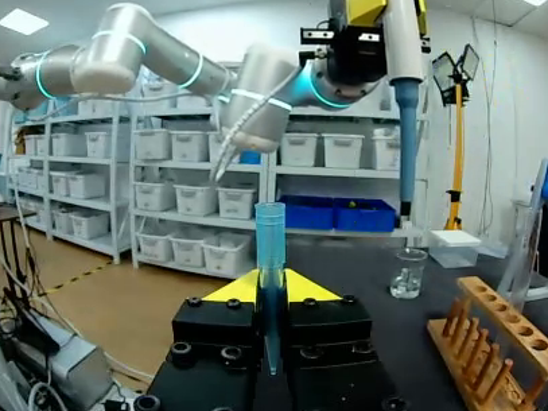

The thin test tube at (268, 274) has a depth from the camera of 11 cm.
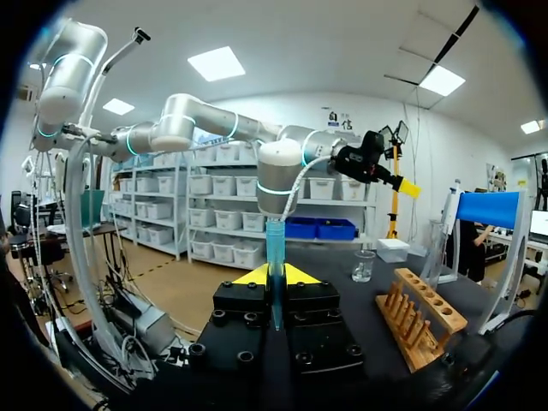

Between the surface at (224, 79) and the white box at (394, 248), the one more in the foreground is the white box at (394, 248).
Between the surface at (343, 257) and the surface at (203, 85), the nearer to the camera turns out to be the surface at (343, 257).
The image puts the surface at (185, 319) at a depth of 106 cm.
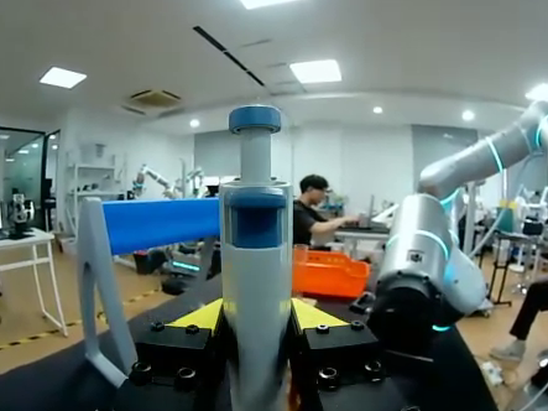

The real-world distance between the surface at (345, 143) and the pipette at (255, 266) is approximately 565 cm.
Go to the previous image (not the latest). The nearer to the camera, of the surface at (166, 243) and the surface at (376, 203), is the surface at (376, 203).
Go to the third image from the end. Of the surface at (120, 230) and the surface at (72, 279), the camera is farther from the surface at (120, 230).
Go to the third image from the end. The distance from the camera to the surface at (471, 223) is 219 cm.
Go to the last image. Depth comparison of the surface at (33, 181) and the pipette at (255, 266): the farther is the surface at (33, 181).
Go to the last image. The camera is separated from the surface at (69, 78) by 249 cm.
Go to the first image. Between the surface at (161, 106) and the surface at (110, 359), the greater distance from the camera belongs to the surface at (161, 106).
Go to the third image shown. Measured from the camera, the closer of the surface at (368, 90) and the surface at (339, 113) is the surface at (368, 90).
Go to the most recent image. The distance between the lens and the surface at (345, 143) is 536 cm.
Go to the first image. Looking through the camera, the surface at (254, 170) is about 201 cm away.
